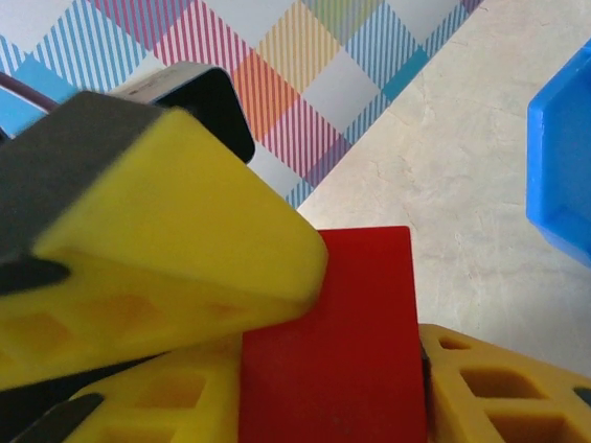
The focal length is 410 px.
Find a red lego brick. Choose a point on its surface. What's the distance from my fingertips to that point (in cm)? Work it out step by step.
Where the fingertips would meet: at (336, 348), depth ≈ 9.3 cm
Red lego brick: at (331, 375), depth ≈ 7.0 cm
Forward = object depth - fingertip depth = 7.0 - 9.3 = -2.3 cm
Right of the fingertips ≈ -0.1 cm
Down from the fingertips ≈ -0.4 cm
Straight-line distance = √(forward² + right² + down²) = √((-2.3)² + (-0.1)² + (-0.4)²) = 2.3 cm
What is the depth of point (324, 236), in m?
0.078
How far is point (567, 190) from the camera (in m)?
0.219
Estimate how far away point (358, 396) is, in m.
0.070
